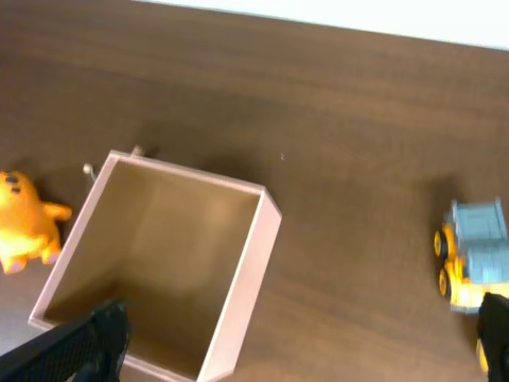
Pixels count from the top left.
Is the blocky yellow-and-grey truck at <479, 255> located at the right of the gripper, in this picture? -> Yes.
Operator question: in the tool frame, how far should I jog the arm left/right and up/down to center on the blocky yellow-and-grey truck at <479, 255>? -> 16.9 centimeters right, 11.5 centimeters down.
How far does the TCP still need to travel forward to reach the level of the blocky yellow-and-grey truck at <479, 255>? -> 19.2 centimeters.
